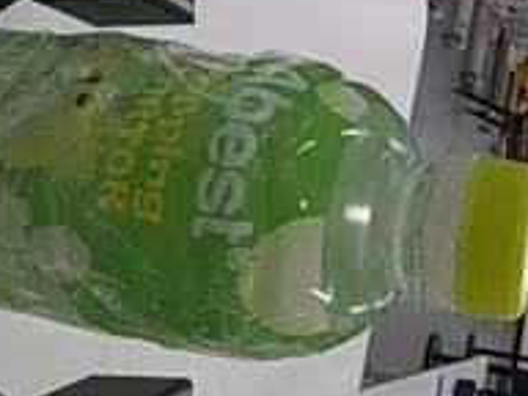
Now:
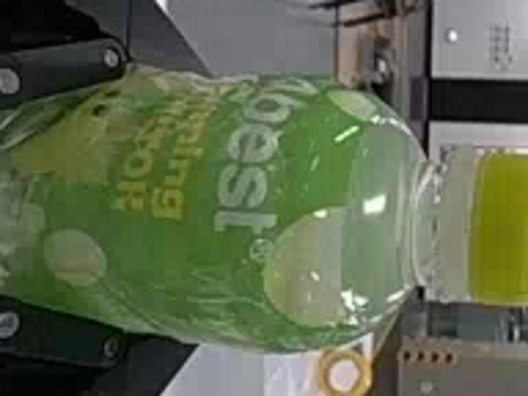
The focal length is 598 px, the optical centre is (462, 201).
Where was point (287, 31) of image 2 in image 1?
hidden
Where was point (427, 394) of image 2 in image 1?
out of view
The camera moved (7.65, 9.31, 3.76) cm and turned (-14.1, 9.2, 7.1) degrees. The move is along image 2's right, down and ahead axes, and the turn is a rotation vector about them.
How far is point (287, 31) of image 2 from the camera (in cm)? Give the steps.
Match in image 1: hidden, so can't triangulate
Depth by eye ≈ 318.2 cm
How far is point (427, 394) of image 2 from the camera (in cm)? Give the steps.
Match in image 1: out of view, so can't triangulate
Depth by eye ≈ 754.0 cm
